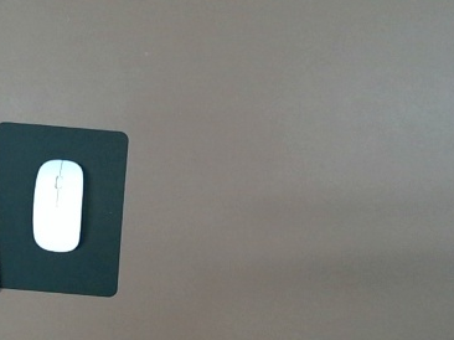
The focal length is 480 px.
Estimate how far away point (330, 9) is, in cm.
58.2
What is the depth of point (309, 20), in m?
0.583
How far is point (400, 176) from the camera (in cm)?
60.3
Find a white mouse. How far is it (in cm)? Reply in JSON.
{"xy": [61, 176], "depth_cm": 58.4}
